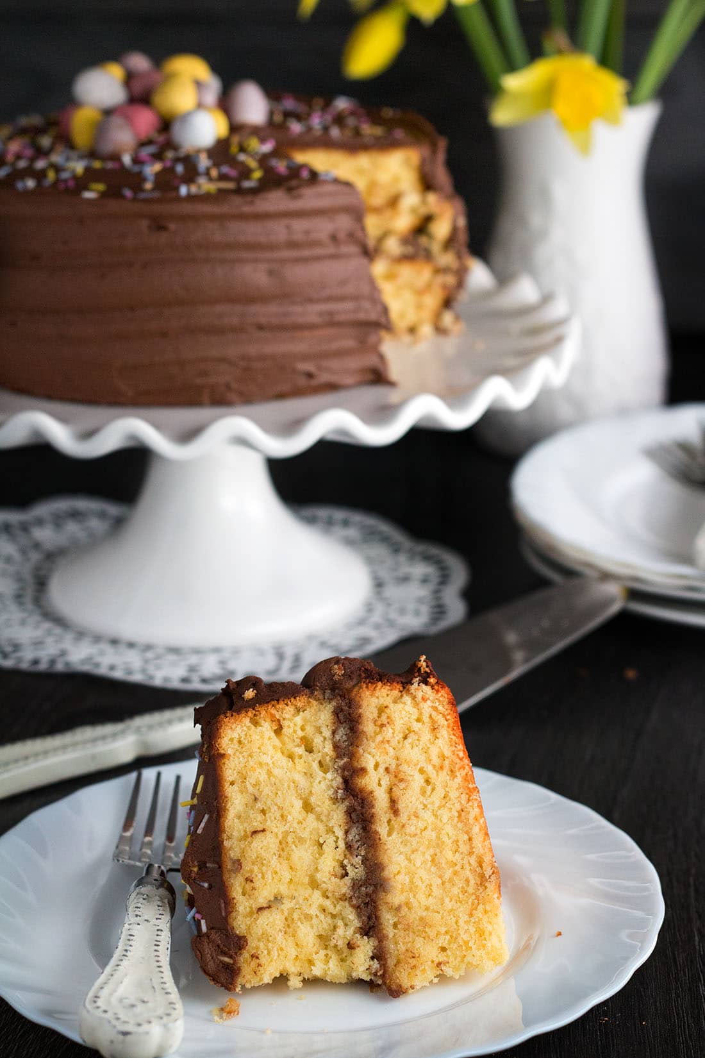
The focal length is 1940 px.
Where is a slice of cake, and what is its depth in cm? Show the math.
Pixel: (340, 835)
Endpoints: (283, 686), (400, 994)
Apparent size = √((400 - 283)² + (994 - 686)²) = 329 px
Real size ≈ 10.4 cm
Depth = focal length · real size / apparent size = 1940 · 10.4 / 329 = 61.3 cm
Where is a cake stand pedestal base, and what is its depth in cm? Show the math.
Pixel: (209, 562)
Endpoints: (54, 571), (355, 556)
Apparent size = √((355 - 54)² + (571 - 556)²) = 301 px
Real size ≈ 13.7 cm
Depth = focal length · real size / apparent size = 1940 · 13.7 / 301 = 88.3 cm
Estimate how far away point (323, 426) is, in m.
0.77
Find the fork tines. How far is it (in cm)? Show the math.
Pixel: (148, 834)
Endpoints: (144, 865), (159, 771)
Apparent size = √((159 - 144)² + (865 - 771)²) = 95 px
Real size ≈ 3.2 cm
Depth = focal length · real size / apparent size = 1940 · 3.2 / 95 = 65.3 cm
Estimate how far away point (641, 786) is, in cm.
73.0
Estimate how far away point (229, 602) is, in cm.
86.1
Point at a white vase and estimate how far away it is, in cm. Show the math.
Pixel: (584, 265)
Endpoints: (552, 115), (590, 417)
Apparent size = √((590 - 552)² + (417 - 115)²) = 304 px
Real size ≈ 16.3 cm
Depth = focal length · real size / apparent size = 1940 · 16.3 / 304 = 104.0 cm
